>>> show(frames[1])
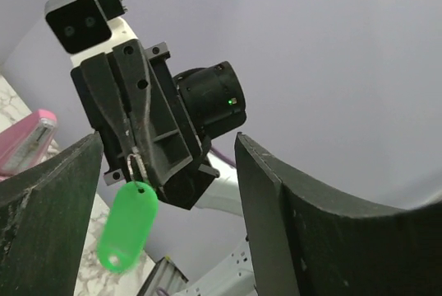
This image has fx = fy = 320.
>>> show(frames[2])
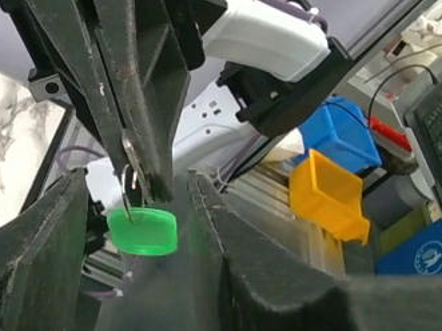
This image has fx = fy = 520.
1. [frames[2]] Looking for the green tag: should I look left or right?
Left.
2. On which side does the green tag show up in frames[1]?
Left.
